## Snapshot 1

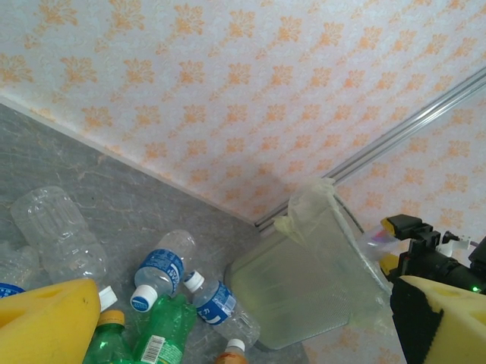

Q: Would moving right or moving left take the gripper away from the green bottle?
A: Right.
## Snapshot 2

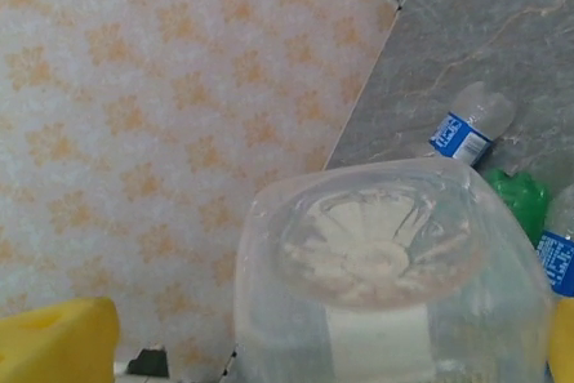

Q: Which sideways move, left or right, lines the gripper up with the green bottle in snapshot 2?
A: Right.
